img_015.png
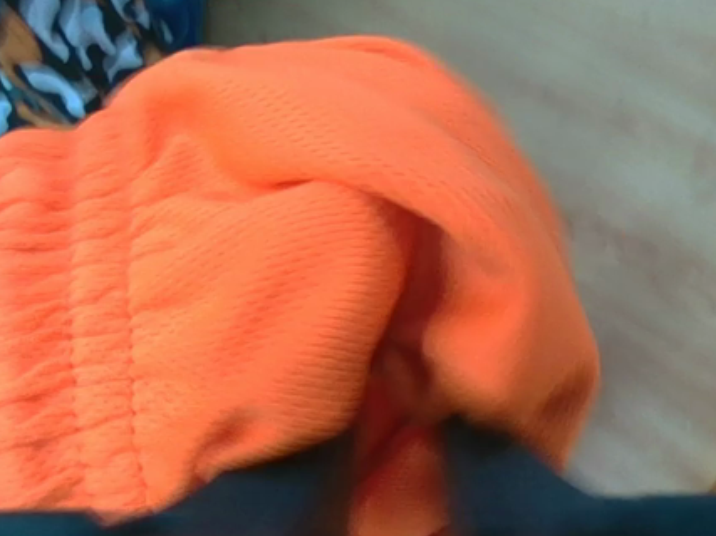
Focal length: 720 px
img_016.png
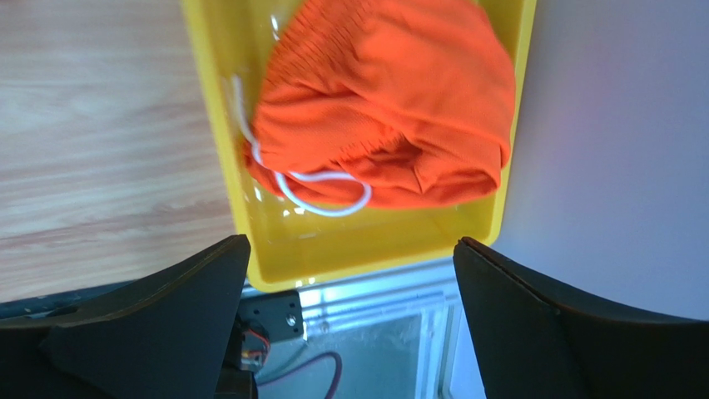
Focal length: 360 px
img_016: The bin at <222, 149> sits 25.8cm from the camera.
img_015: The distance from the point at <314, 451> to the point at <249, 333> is 1.8cm.
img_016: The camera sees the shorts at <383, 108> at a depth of 26.1cm.
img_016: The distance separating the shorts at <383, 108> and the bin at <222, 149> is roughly 12.0cm.
